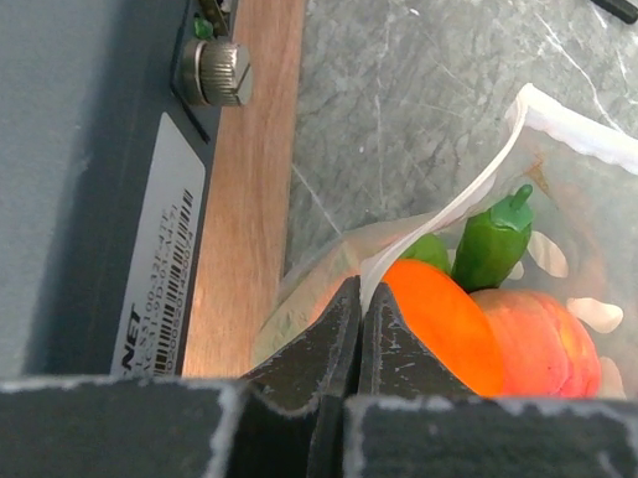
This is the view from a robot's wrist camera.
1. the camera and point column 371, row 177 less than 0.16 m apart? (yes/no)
No.
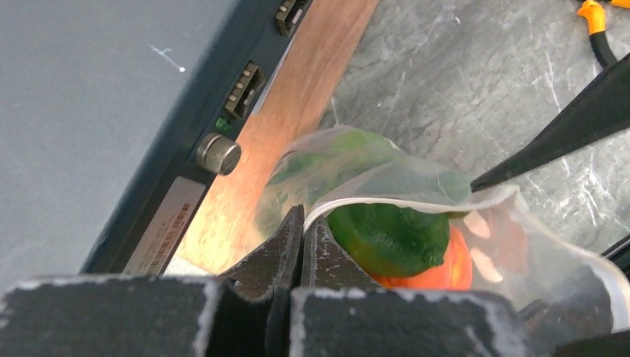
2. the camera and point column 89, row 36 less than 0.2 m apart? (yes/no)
Yes.
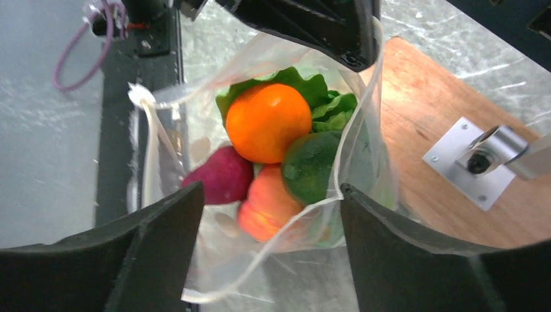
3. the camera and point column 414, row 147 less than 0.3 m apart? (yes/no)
No.
